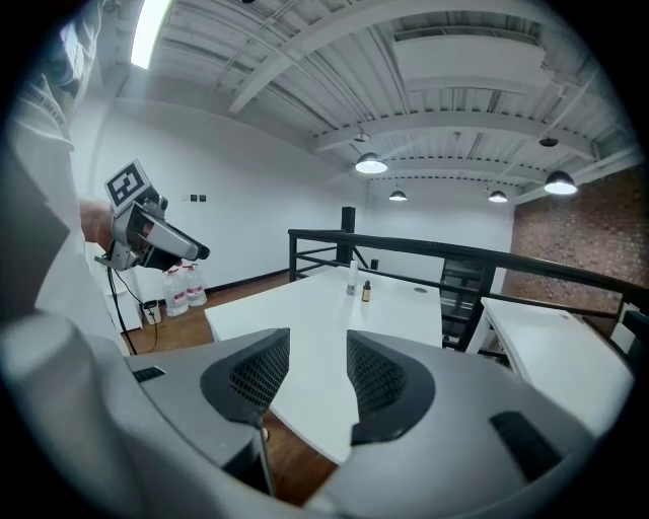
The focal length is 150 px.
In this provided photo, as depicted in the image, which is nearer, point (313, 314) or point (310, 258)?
point (313, 314)

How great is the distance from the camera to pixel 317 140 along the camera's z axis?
2878 mm

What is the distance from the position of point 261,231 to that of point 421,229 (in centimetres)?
514.8

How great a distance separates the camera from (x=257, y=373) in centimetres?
7.0

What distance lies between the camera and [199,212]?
5.620 ft

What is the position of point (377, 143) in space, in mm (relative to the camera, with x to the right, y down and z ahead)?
(1286, -2534, 2933)

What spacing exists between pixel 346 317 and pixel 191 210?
2287 millimetres

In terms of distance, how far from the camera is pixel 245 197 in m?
2.20

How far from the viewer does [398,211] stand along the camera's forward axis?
525.0cm

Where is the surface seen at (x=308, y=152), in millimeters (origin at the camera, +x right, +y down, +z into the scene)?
(-278, -2223, 2981)

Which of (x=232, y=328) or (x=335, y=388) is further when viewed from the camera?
(x=232, y=328)

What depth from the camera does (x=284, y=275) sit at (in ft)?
10.02

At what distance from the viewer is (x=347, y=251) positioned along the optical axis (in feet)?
7.20

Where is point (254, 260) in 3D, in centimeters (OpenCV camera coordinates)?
(-116.8, 10.3, 251.8)

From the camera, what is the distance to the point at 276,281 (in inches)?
107.59

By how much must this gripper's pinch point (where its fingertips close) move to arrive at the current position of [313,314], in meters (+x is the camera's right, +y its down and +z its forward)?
(-0.017, 0.134, 0.346)

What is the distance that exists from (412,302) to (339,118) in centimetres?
319.0

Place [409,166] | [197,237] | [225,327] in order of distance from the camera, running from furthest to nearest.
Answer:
[409,166] > [197,237] > [225,327]

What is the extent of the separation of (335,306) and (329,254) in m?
3.37

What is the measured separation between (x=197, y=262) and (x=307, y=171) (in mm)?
2711

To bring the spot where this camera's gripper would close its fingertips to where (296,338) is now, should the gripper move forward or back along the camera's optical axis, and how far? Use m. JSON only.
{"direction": "forward", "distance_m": 0.238}

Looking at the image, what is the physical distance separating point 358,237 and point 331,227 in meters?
3.14

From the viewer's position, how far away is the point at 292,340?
1.105 ft

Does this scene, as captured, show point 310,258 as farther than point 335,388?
Yes

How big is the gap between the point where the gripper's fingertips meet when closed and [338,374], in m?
0.23

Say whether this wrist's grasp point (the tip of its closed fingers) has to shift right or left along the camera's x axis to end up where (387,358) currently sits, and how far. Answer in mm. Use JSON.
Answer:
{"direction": "right", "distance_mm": 41}

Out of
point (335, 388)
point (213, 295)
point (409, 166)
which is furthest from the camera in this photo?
point (409, 166)
